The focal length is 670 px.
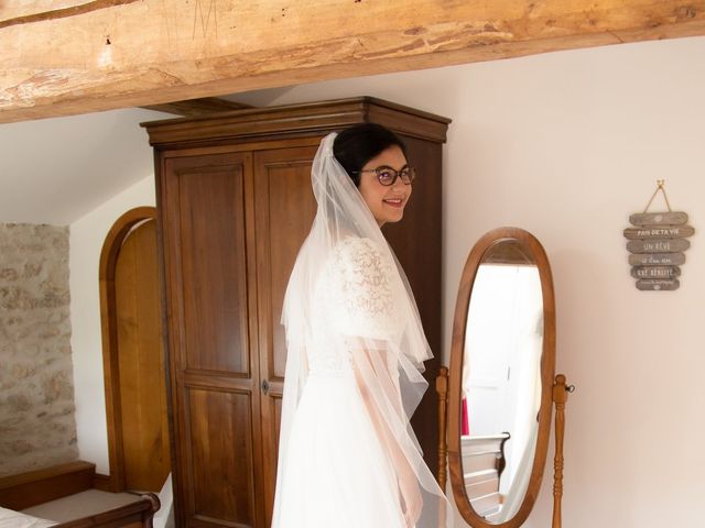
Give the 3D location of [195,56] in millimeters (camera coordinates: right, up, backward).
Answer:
(-340, 450, -1442)

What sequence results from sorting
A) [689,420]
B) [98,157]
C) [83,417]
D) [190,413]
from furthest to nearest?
[83,417] → [98,157] → [190,413] → [689,420]

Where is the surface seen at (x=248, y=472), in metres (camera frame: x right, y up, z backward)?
(-0.42, -0.84, -2.69)

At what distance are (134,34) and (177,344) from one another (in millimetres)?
1598

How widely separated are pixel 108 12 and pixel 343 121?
965mm

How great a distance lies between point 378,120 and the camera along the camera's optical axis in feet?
7.78

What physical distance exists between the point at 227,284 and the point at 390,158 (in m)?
1.02

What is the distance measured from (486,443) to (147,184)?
91.4 inches

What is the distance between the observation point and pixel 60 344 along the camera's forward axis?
13.3 feet

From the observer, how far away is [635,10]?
41.8 inches

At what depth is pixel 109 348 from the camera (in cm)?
394

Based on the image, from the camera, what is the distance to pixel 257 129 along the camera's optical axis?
253 cm

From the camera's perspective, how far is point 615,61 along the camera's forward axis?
7.98 ft

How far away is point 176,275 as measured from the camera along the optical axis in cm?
280

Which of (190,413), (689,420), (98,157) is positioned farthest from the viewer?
(98,157)

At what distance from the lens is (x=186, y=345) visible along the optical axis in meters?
2.82

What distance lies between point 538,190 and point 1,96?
6.11 feet

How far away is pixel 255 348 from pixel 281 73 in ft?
4.79

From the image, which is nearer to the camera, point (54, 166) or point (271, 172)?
point (271, 172)

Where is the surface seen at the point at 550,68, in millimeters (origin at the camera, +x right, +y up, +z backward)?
(758, 750, -2553)

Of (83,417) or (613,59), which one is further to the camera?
(83,417)

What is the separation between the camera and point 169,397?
2.88 meters

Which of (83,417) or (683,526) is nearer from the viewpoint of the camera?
(683,526)
